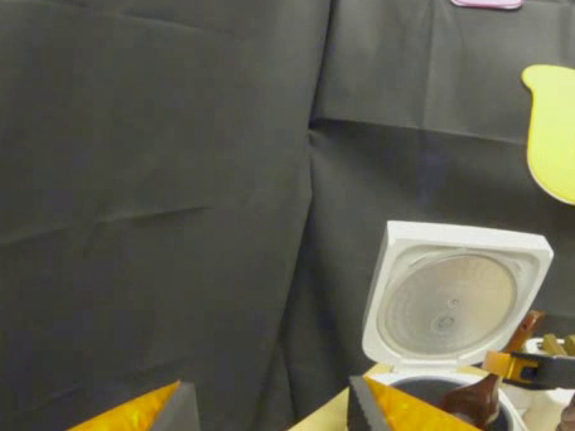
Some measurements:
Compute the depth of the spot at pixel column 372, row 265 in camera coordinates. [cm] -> 101.2 cm
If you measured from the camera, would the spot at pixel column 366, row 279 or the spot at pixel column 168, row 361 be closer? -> the spot at pixel column 168, row 361
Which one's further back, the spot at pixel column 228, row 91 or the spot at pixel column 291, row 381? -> the spot at pixel column 291, row 381
